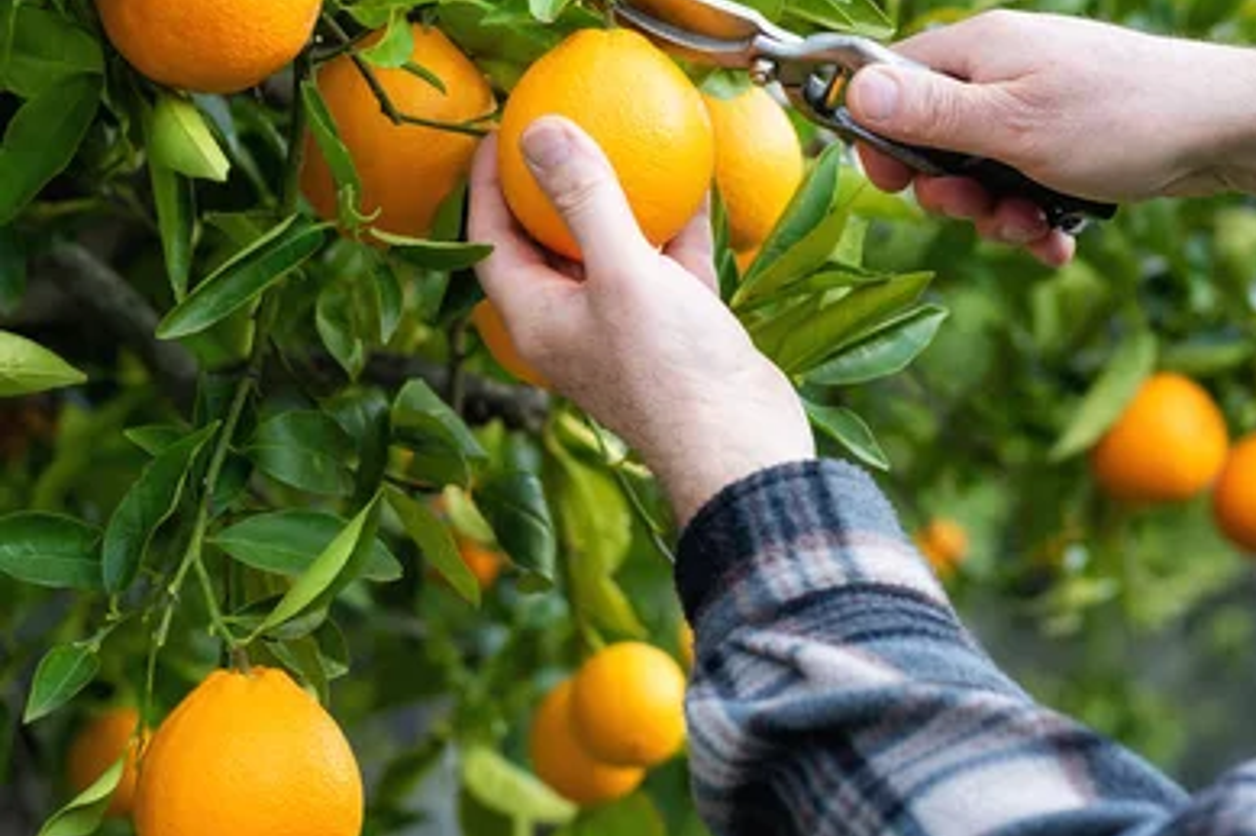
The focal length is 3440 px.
Input: How much larger is the depth of the pruning shears located at [812, 75] than that of the shirt cuff located at [792, 547]? Report lengths in m.
Output: About 0.18 metres
Input: Depth estimate for the orange fruit located at [247, 795], please. Report lengths in m.
Output: About 1.22 metres
Input: What's the range from the camera to the surface at [421, 424]? Report lengths in m.
Output: About 1.34 metres
Input: Let me know the depth of the surface at [243, 821]. Report lengths in m.
Output: About 1.22 metres
Input: Depth of the surface at [915, 631] from the viewer? Report lengths in m.
Output: About 1.17 metres
Input: What is the depth value of the surface at [595, 340]? Report lengths in m.
Output: About 1.23 metres
